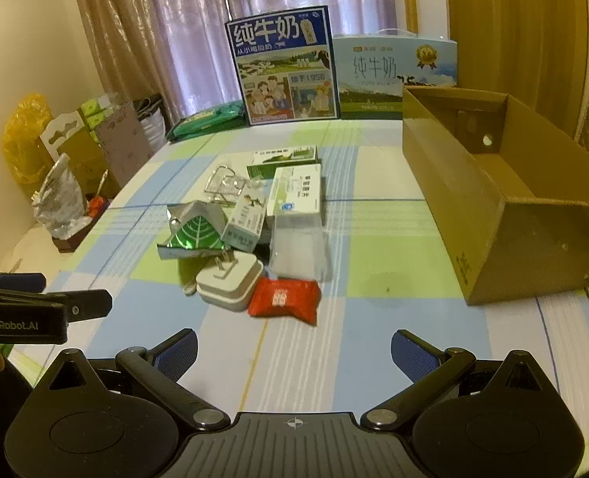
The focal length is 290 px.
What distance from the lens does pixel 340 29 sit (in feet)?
4.00

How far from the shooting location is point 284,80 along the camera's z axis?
0.61 meters

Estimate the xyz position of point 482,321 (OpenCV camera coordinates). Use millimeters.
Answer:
(187, 79, 244)

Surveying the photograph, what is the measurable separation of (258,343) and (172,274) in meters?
0.16

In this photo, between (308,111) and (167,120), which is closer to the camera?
(308,111)

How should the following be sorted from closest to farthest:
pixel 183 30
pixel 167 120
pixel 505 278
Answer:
pixel 505 278, pixel 183 30, pixel 167 120

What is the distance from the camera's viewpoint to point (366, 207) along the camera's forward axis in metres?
0.40

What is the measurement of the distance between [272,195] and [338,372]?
0.26 m

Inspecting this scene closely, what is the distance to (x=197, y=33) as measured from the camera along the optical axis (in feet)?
4.21

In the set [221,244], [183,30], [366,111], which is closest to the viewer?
[221,244]

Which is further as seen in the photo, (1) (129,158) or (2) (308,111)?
(1) (129,158)

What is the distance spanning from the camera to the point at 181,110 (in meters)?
1.58

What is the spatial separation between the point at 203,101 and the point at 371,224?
1.58 metres

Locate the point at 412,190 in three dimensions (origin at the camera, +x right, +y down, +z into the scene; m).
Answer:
(0.177, -0.075, 0.418)

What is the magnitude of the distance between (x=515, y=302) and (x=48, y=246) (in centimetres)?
156.9

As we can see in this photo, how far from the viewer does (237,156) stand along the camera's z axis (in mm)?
586

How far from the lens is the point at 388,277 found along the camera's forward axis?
0.31 metres

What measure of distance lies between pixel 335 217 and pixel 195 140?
19.02 inches

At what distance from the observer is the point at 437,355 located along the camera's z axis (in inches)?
3.42

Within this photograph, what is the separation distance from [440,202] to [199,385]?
1.088ft

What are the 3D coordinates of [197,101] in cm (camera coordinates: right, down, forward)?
(-57.1, -83.1, 157.3)

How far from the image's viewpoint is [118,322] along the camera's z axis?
1.023 ft

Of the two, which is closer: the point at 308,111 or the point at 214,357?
the point at 214,357
